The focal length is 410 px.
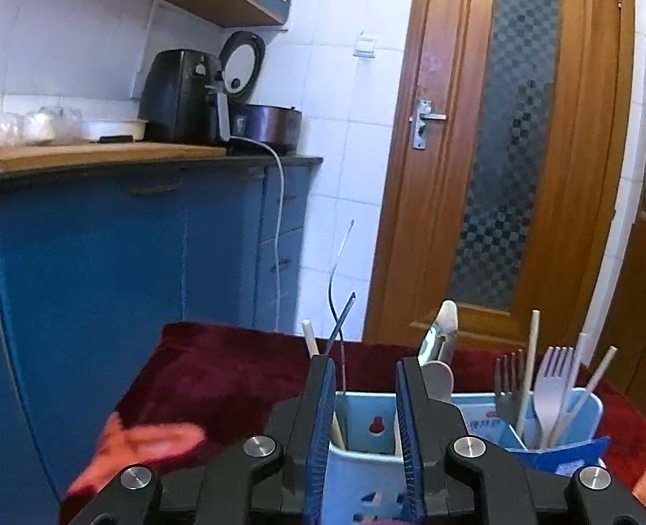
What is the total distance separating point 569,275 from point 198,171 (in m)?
1.291

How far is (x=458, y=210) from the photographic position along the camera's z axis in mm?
1392

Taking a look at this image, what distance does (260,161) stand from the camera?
1096 millimetres

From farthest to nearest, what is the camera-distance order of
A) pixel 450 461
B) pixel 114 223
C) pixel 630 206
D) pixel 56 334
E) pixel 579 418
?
pixel 630 206 > pixel 114 223 > pixel 56 334 > pixel 579 418 > pixel 450 461

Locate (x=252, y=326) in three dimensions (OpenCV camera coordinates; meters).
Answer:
(-0.231, 0.208, 1.310)

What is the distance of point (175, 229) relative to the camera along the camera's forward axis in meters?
0.830

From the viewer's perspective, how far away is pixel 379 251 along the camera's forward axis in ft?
4.979

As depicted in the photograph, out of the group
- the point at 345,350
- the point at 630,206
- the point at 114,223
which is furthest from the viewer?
the point at 630,206

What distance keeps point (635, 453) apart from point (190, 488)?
447 millimetres

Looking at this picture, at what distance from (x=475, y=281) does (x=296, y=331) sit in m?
0.773

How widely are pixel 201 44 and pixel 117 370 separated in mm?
1269

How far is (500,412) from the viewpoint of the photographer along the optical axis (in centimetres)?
24.0

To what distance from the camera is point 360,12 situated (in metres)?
1.344

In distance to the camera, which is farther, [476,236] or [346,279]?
[346,279]

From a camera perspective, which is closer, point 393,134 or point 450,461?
point 450,461

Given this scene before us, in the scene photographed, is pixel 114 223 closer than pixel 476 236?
Yes

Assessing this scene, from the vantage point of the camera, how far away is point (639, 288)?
968 mm

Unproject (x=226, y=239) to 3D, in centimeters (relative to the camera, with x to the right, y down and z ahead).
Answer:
(-25.3, -5.8, 105.1)

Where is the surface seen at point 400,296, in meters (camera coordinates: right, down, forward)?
(0.290, 0.131, 1.527)

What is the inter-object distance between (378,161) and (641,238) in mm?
971

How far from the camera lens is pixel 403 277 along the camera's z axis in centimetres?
150.7

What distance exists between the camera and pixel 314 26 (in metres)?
1.411

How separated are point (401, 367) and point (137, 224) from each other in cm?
71.5
